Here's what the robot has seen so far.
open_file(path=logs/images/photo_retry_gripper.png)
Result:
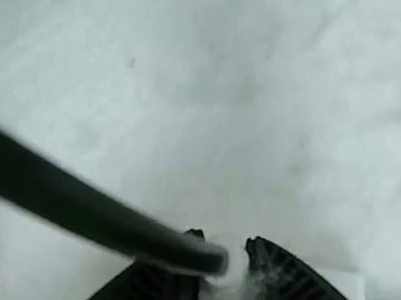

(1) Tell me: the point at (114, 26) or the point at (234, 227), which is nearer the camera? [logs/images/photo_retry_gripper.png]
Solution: Pretty sure it's the point at (234, 227).
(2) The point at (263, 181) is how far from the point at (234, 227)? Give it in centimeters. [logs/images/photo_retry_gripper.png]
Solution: About 1.8 cm, straight-line.
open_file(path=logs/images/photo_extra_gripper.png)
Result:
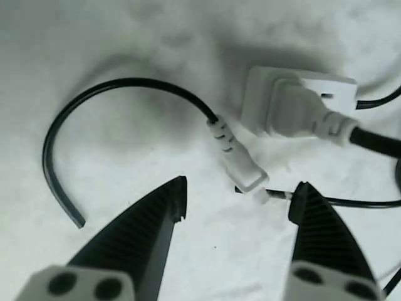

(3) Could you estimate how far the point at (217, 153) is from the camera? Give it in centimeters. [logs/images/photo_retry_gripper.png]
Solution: It's roughly 17.3 cm from the lens.
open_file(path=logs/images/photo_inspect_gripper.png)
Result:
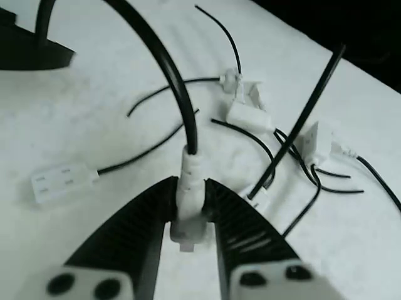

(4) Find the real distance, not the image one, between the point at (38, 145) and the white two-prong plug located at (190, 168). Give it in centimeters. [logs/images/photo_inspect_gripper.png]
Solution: ~24.1 cm
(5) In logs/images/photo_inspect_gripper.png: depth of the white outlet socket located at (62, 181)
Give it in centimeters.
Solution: Maybe 27.1 cm.
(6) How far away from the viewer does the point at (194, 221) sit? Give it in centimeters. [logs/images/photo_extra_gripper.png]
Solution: Looks like 16.0 cm.
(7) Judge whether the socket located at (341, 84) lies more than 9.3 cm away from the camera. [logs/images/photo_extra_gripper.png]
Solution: yep
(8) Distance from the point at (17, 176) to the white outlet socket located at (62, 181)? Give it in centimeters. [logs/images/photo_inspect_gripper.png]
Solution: Around 4.3 cm, point to point.
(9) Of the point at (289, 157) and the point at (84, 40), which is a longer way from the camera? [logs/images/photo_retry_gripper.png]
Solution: My answer is the point at (84, 40).
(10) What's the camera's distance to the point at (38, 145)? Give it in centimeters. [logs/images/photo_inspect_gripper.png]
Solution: It's roughly 28.9 cm from the lens.
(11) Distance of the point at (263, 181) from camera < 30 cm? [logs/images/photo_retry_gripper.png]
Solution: yep
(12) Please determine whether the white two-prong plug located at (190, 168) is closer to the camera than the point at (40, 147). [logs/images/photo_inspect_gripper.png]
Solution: yep
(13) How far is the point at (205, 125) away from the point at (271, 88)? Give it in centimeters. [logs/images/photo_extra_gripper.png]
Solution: ~3.7 cm
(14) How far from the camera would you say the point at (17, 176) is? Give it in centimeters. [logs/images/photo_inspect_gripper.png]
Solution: It's about 27.0 cm away.
